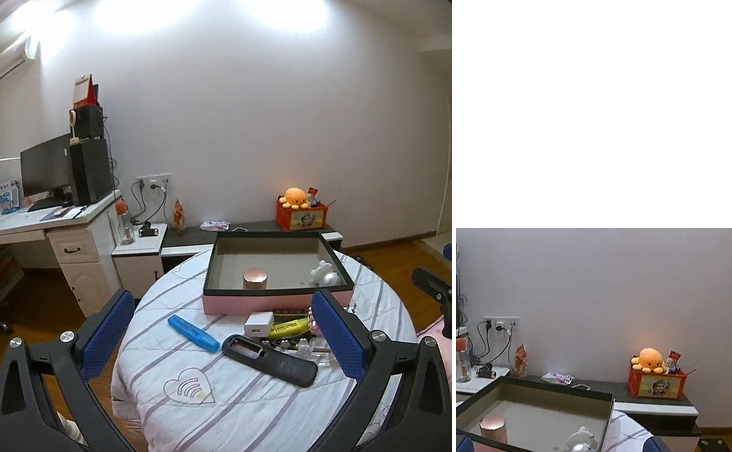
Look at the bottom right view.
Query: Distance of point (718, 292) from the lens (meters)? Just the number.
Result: 1.40
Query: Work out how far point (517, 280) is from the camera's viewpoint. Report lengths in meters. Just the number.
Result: 1.37
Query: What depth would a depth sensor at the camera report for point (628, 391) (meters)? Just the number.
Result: 1.38
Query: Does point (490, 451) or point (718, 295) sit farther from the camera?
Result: point (718, 295)
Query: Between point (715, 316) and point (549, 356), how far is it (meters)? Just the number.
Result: 1.17
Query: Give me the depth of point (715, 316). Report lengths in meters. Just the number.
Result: 1.44
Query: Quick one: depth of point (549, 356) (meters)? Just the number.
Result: 1.47
